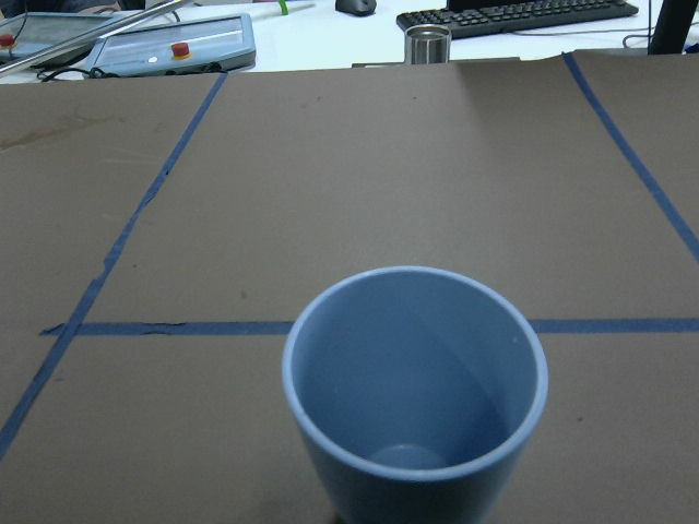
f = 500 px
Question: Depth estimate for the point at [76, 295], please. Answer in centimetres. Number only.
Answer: 33.6

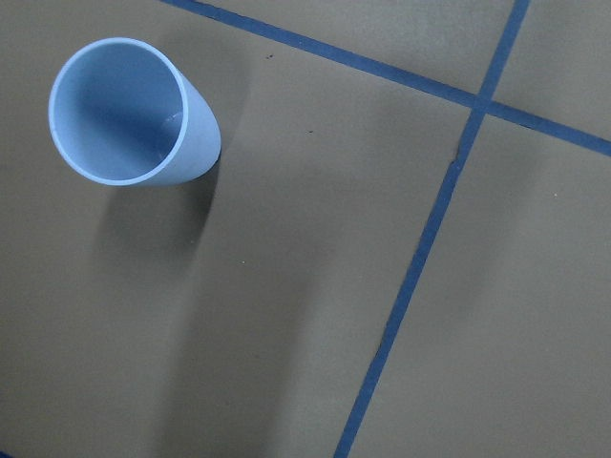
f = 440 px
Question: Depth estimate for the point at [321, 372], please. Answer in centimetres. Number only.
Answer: 33.4

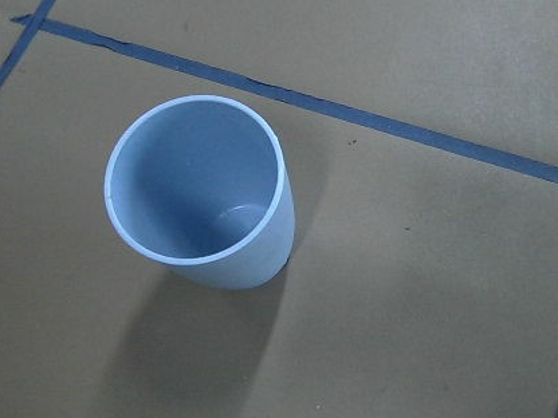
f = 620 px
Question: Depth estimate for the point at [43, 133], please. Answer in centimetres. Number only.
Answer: 41.6

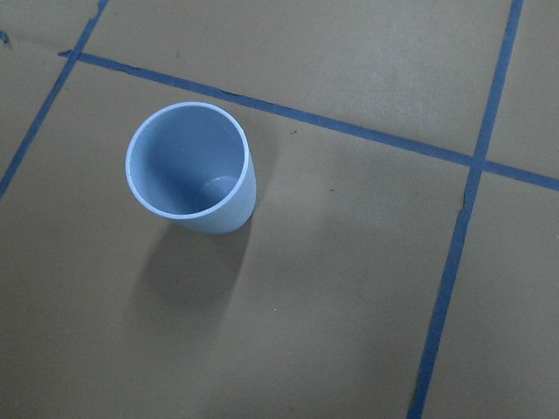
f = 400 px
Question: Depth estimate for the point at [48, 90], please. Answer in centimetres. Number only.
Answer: 39.9

